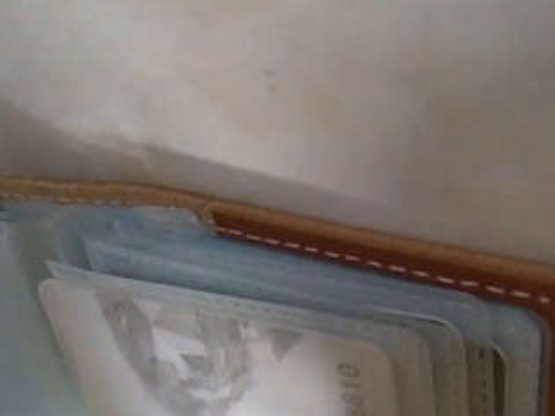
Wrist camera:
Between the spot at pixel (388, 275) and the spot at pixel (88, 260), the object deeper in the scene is the spot at pixel (88, 260).
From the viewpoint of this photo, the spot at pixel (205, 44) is 88 mm away.
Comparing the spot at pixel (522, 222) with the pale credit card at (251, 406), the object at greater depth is the pale credit card at (251, 406).
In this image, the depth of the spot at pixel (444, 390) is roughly 76 mm.
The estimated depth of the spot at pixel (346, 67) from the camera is 76 mm.
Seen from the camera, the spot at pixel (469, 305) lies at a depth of 72 mm.
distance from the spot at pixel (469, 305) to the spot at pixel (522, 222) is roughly 10 mm
